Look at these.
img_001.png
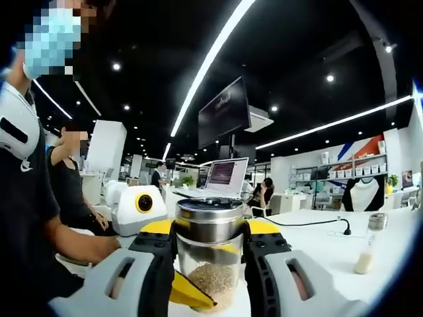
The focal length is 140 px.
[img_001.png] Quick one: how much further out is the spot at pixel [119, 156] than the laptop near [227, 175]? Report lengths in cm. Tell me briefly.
The spot at pixel [119, 156] sits 355cm further back.
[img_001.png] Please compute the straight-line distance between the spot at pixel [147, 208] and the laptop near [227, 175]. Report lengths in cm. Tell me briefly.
They're about 77cm apart.
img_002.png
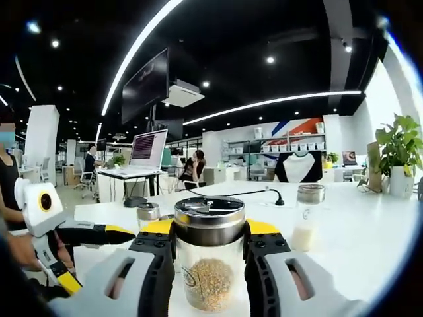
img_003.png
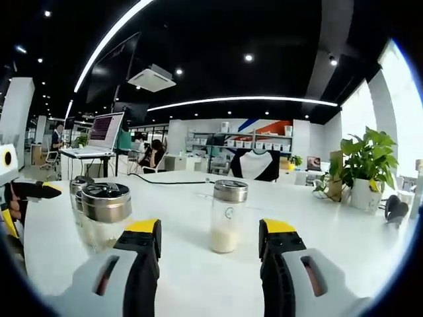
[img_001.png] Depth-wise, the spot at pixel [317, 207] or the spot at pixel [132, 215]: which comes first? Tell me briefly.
Should be the spot at pixel [132, 215].
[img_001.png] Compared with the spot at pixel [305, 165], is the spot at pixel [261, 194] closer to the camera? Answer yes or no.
yes
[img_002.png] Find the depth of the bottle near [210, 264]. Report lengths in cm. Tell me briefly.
8cm, roughly.
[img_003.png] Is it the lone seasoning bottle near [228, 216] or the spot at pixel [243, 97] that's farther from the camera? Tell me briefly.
Farther: the spot at pixel [243, 97]
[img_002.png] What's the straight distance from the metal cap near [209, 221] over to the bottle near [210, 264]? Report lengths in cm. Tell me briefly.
The distance is about 4cm.
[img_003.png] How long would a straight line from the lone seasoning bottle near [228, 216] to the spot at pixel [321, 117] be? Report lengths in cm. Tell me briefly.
Somewhere around 544cm.
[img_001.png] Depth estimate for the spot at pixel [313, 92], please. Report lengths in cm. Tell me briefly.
The depth is 225cm.
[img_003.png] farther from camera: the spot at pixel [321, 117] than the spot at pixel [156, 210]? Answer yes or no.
yes
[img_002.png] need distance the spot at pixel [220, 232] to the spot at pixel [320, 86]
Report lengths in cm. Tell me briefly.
They're about 442cm apart.
